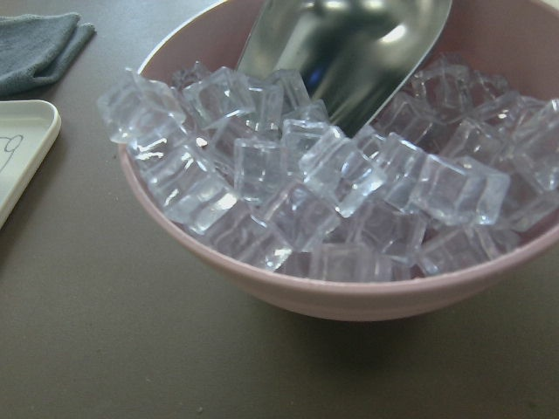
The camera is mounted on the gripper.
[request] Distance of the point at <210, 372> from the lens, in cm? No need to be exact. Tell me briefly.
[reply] 20 centimeters from the camera.
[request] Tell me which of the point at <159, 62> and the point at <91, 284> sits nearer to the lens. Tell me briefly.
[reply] I'd say the point at <159, 62>.
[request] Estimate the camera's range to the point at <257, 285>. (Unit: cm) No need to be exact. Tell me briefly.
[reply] Maybe 13 centimeters.
